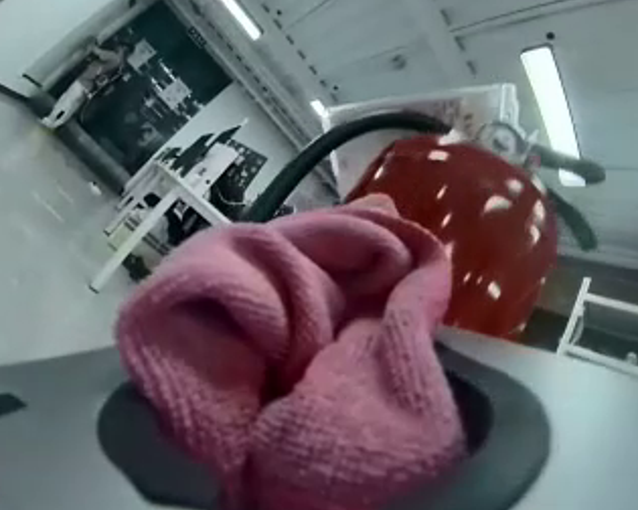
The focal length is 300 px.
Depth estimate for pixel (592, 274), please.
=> 103.3 in
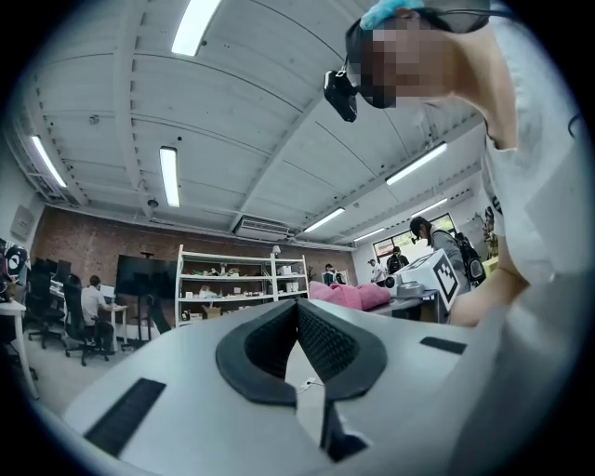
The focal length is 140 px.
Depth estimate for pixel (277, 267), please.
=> 152.7 in
